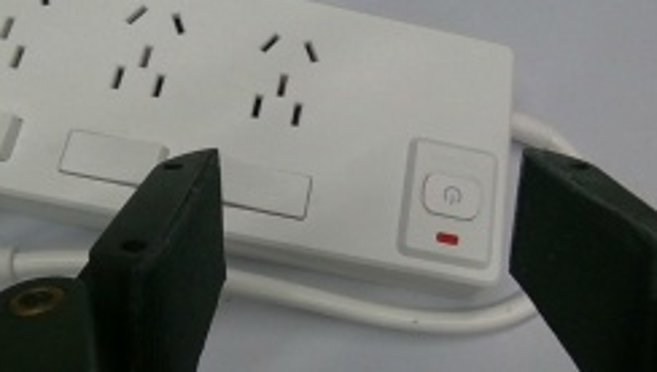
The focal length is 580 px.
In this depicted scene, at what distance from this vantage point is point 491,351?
0.192m

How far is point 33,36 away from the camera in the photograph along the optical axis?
0.599 feet

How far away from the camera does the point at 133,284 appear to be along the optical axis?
0.073 metres

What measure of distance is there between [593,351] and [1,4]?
19.3 centimetres

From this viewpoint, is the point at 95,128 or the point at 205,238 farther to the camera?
the point at 95,128

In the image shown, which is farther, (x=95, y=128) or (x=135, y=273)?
(x=95, y=128)

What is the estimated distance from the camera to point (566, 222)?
0.094 m

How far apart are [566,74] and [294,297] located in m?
0.140

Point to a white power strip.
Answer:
(152, 109)

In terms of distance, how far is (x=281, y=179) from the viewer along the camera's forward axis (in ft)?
0.577

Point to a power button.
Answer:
[453, 195]

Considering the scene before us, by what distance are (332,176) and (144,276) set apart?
4.30 inches

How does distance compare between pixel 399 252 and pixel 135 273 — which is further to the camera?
pixel 399 252

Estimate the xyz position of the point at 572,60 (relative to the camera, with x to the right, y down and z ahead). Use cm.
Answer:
(9.7, -5.0, 23.1)

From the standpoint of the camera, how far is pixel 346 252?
17.2 cm

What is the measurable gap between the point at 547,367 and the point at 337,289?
7.5 cm

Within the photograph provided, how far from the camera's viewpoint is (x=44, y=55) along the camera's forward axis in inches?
7.13

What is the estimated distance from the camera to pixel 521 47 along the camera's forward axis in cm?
23.0

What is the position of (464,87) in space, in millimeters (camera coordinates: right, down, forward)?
(45, -33, 194)
